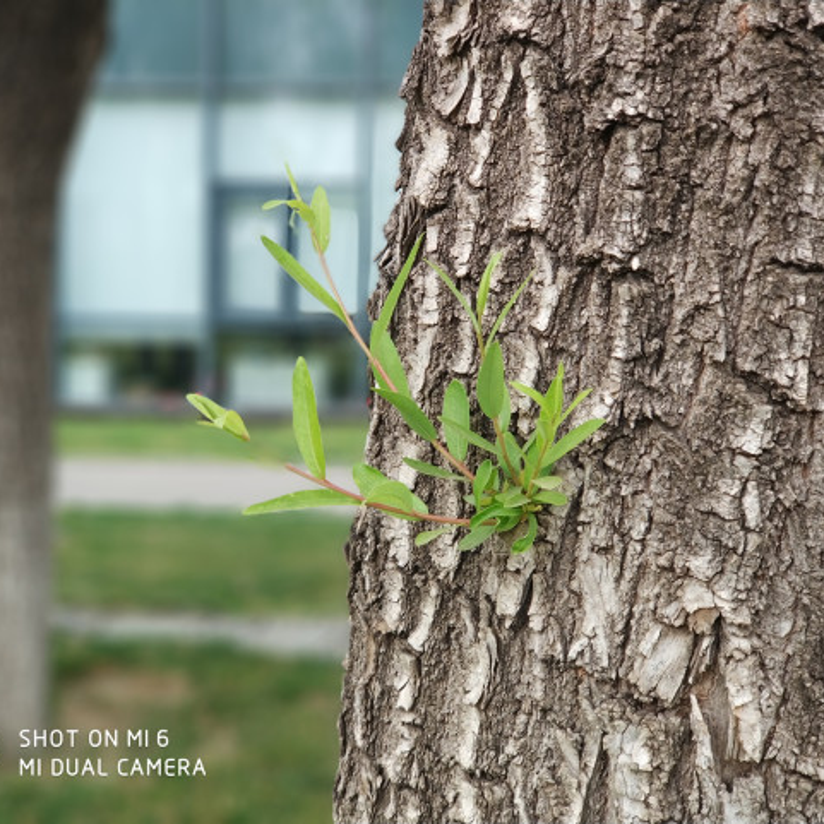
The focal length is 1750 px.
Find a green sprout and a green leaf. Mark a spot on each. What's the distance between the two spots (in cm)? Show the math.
Green sprout: at (495, 456), depth ≈ 74.4 cm
Green leaf: at (307, 420), depth ≈ 72.7 cm
Gap across the image ≈ 8.1 cm
Depth gap = 74.4 - 72.7 = 1.7 cm
Total distance = √(gap across the image² + depth gap²) = √(8.1² + 1.7²) = 8.3 cm
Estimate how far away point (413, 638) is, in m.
0.769
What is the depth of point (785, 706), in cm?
74.3
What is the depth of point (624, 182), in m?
0.744
